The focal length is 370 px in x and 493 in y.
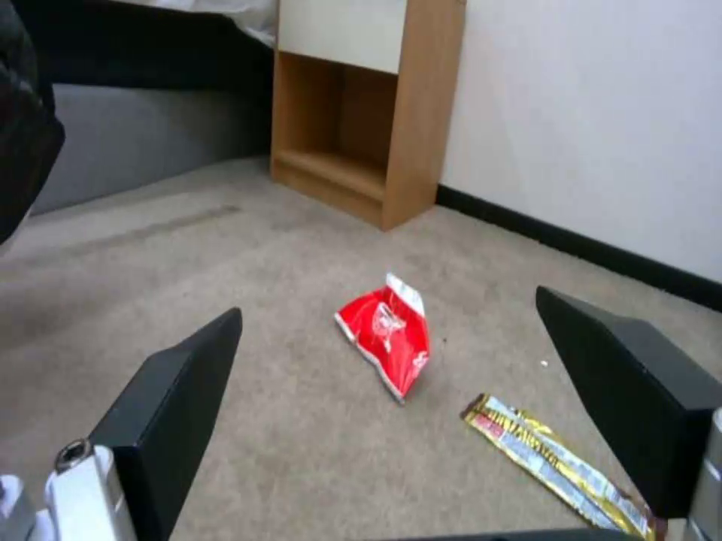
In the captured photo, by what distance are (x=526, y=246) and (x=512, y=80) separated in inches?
13.04

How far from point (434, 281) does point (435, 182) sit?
429 mm

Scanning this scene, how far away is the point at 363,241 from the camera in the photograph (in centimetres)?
84.1

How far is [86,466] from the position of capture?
0.218ft

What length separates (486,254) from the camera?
888 millimetres

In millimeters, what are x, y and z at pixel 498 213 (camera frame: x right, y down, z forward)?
(390, -111, 1056)

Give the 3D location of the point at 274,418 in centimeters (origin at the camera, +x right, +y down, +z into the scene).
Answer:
(-9.5, 12.7, 40.9)

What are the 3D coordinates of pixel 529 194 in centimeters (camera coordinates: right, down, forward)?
(45.7, -14.4, 100.4)

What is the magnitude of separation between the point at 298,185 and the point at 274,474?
76.1 centimetres

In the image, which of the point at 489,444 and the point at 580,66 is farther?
the point at 580,66

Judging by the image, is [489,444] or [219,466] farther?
[489,444]

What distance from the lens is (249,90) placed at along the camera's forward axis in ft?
3.508

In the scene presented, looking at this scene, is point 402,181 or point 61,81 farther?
point 402,181

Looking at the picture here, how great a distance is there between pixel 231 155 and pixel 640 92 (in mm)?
1110

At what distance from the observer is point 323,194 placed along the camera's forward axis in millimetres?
995

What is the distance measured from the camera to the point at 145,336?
48.0 centimetres

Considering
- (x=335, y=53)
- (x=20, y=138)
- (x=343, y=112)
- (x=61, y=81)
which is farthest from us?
(x=343, y=112)

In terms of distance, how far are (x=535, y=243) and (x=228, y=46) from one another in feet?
2.945

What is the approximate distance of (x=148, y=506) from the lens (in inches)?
3.00

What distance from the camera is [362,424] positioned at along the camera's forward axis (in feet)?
1.385

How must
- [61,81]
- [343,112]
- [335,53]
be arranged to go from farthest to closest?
[343,112] → [335,53] → [61,81]

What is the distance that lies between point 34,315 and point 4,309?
38 millimetres

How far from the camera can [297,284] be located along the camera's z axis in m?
0.646
